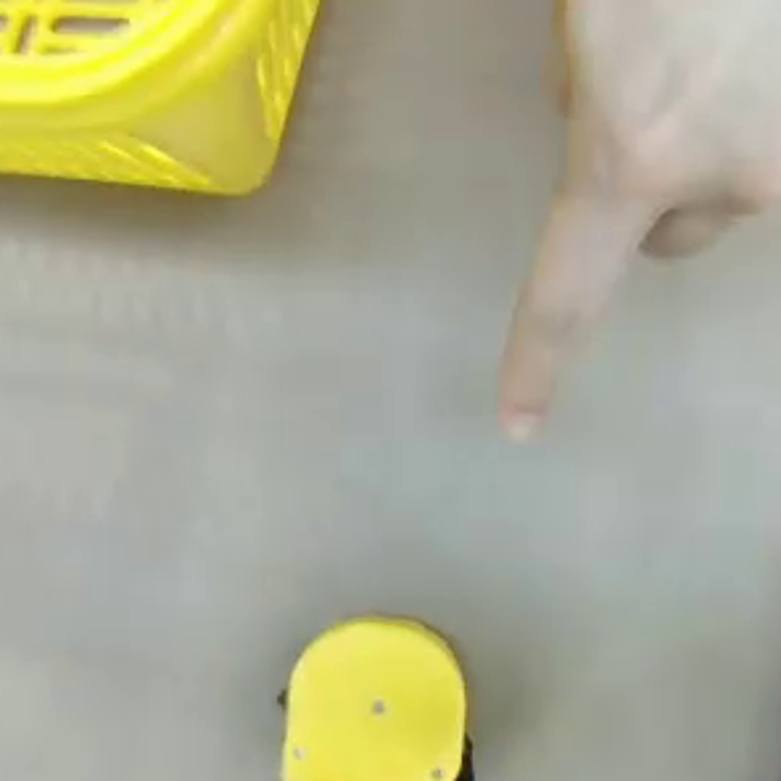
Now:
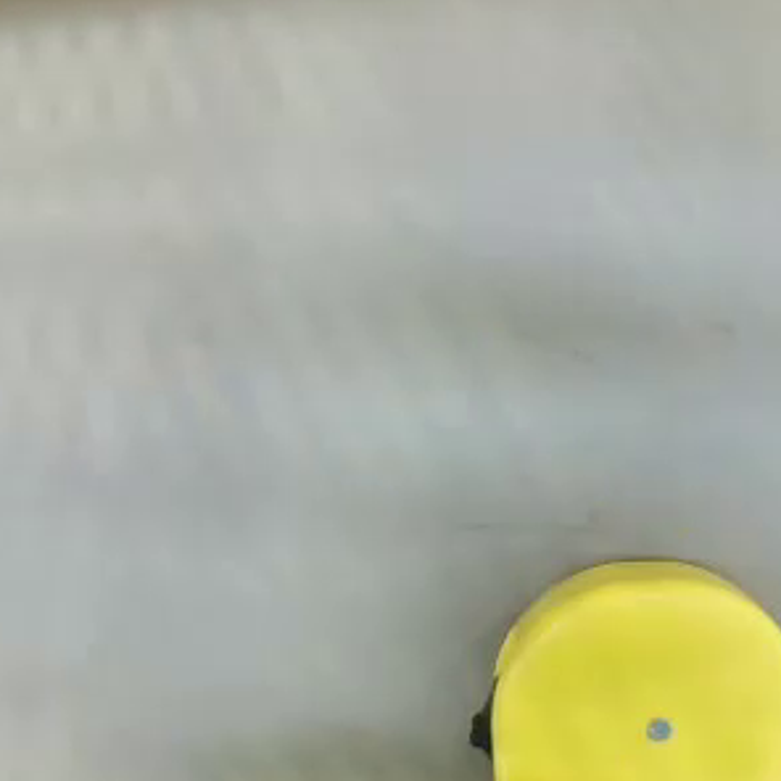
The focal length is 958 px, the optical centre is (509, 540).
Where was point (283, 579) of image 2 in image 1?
[189, 597]
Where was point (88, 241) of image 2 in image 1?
[107, 387]
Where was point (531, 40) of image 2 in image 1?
[367, 311]
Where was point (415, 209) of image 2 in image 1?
[289, 402]
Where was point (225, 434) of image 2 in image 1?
[169, 511]
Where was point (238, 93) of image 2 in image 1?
[202, 318]
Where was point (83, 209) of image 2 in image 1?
[106, 368]
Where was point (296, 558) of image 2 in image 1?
[198, 586]
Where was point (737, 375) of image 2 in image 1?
[455, 518]
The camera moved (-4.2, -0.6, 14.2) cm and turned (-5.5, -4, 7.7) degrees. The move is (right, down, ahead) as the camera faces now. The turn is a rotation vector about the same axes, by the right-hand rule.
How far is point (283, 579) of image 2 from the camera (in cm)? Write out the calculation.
Same point in image 1: (189, 597)
Lens distortion: too large to triangulate
Depth by eye: about 18.4 cm
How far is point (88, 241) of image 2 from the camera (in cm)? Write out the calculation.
Same point in image 1: (107, 387)
Lens distortion: too large to triangulate
Depth by eye: about 17.2 cm
